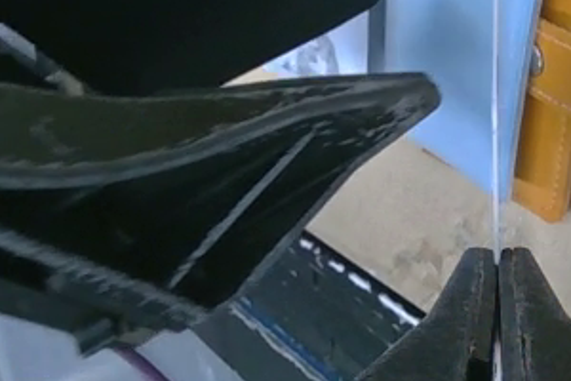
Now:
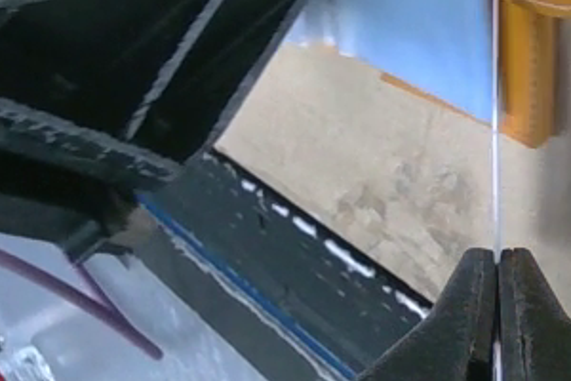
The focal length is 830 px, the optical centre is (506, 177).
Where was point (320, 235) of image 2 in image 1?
[374, 289]
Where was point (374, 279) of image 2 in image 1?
hidden
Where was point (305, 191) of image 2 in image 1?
[363, 248]
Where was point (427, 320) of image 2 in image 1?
on the gripper
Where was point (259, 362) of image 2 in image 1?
out of view
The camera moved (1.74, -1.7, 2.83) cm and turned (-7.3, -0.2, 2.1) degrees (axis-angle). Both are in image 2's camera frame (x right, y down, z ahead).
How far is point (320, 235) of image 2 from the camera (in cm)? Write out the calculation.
Same point in image 1: (374, 289)
Lens distortion: small
Without the rotation = (374, 289) rotated by (7.3, 0.2, -2.1) degrees = (380, 187)
Parallax in x = 380 - 320 = 60 px
Pixels from centre = 380 - 506 = -126 px
Depth = (focal length * move right - pixels from centre * move ahead) / parallax = (830 * 1.74 - (-126) * 2.83) / 60 = (1444.2 - (-356.58)) / 60 = 1800.78 / 60 = 30.0 cm
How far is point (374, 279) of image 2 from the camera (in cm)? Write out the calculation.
Same point in image 1: hidden, so can't triangulate
Estimated depth: about 28.6 cm
